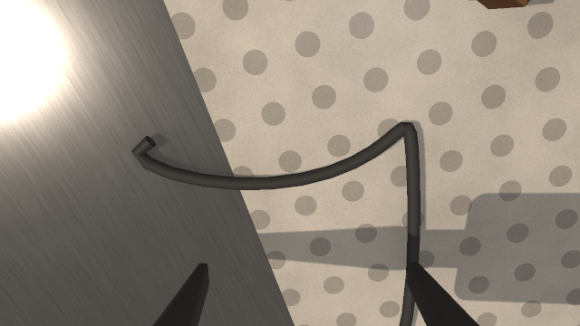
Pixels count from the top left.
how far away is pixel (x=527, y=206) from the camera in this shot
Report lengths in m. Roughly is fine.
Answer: Seen from the camera, pixel (x=527, y=206) lies at a depth of 0.17 m.
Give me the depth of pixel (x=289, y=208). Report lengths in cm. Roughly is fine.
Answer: In this image, the depth of pixel (x=289, y=208) is roughly 17 cm.
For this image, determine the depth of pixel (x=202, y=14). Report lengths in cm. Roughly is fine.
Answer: In this image, the depth of pixel (x=202, y=14) is roughly 15 cm.
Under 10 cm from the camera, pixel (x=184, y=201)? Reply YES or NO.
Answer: NO
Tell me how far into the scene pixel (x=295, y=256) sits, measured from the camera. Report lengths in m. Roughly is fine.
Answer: From where the picture was taken, pixel (x=295, y=256) is about 0.18 m away.
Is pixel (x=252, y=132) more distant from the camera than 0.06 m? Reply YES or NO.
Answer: YES
